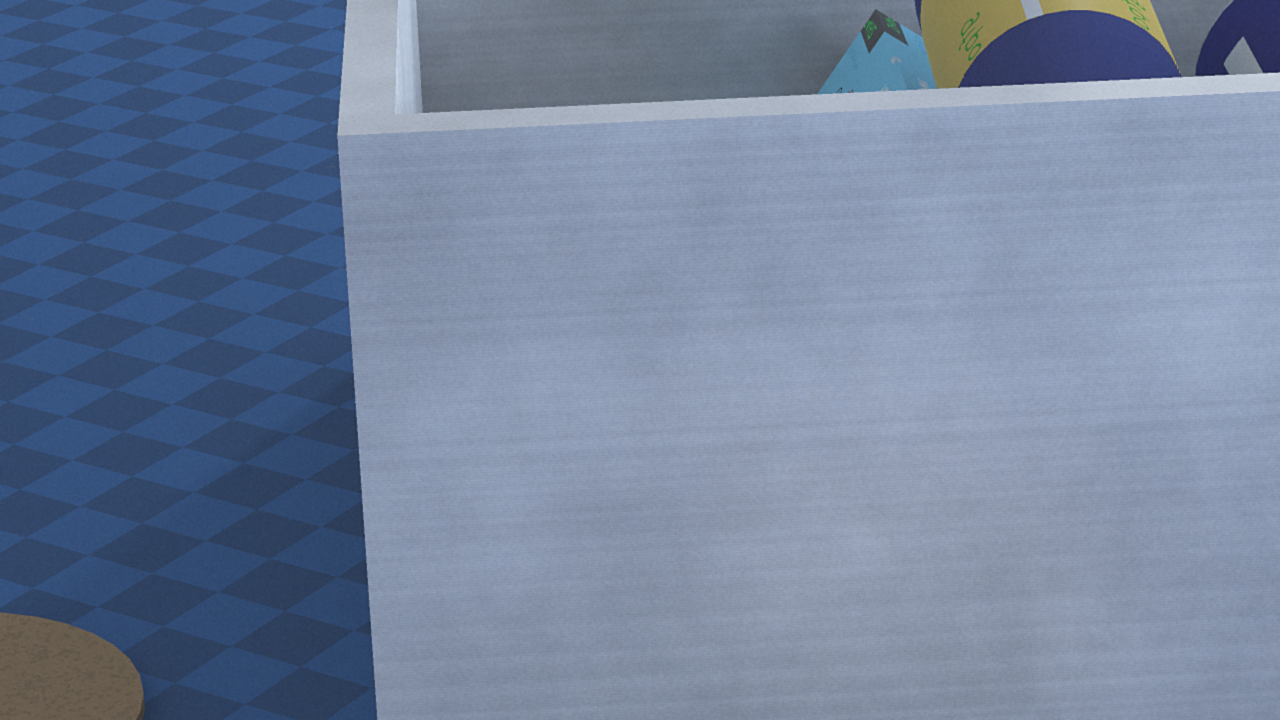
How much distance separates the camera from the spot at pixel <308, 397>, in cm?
About 99.7 cm
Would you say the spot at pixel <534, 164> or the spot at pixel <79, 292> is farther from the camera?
The spot at pixel <79, 292>
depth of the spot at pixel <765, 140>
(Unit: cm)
About 69.8 cm
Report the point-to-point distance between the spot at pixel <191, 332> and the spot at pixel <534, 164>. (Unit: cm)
About 36.7 cm
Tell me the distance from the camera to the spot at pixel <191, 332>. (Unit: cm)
About 104.4 cm
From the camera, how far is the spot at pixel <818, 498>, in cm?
About 73.0 cm
